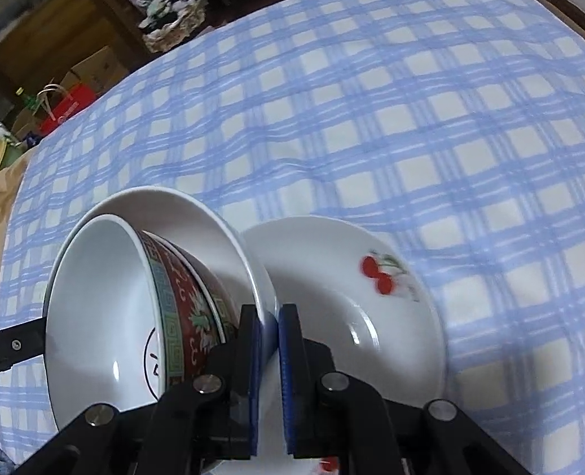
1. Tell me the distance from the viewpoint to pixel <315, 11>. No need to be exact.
roughly 39 cm
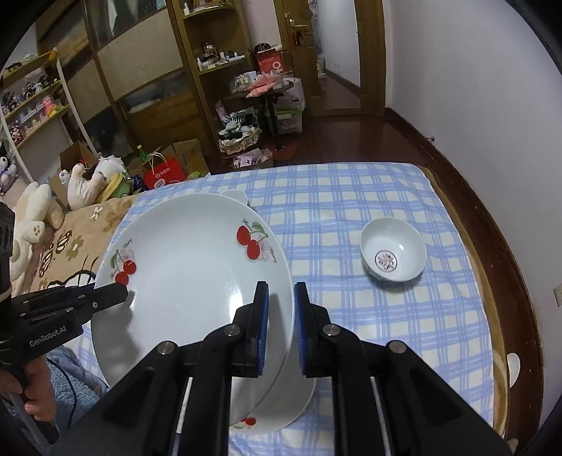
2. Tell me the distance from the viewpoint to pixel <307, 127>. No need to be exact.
roughly 171 cm
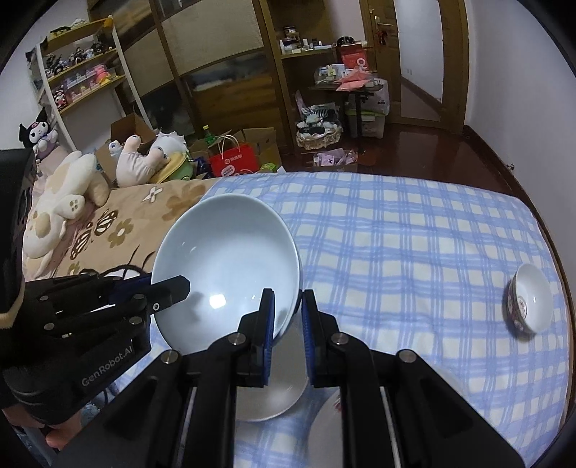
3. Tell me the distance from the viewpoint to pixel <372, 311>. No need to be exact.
roughly 27 cm
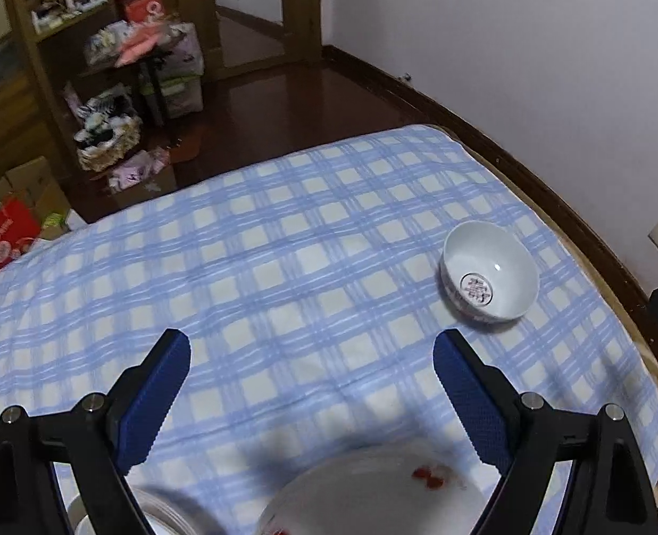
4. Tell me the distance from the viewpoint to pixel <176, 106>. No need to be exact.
roughly 127 cm
